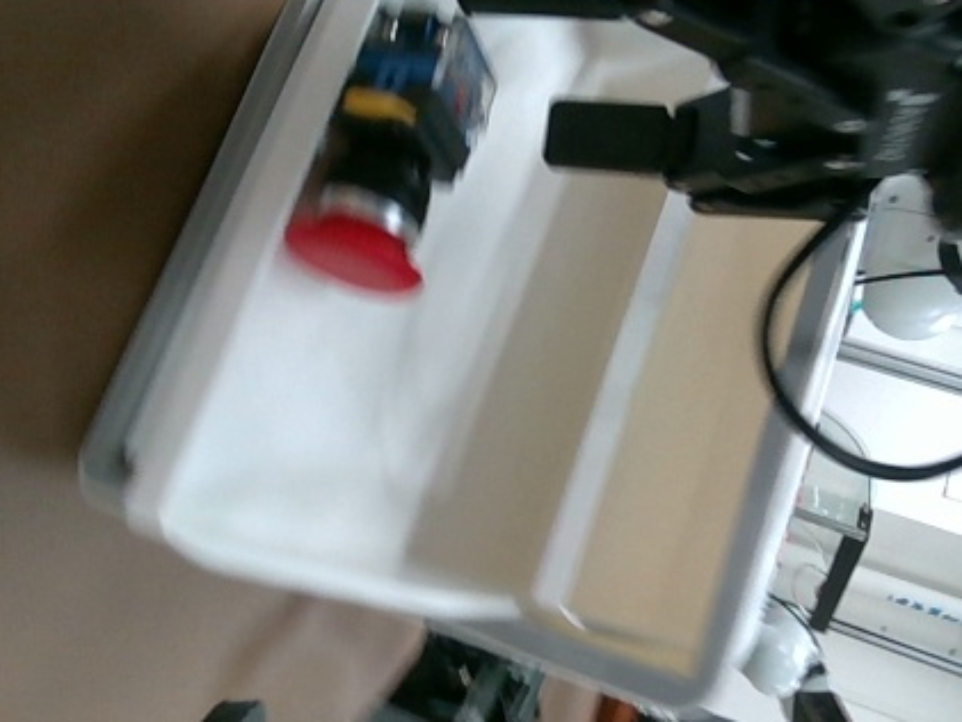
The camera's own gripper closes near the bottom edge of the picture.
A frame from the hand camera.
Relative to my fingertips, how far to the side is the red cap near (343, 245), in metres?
0.058 m left

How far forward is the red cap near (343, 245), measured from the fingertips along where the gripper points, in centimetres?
8.5 cm

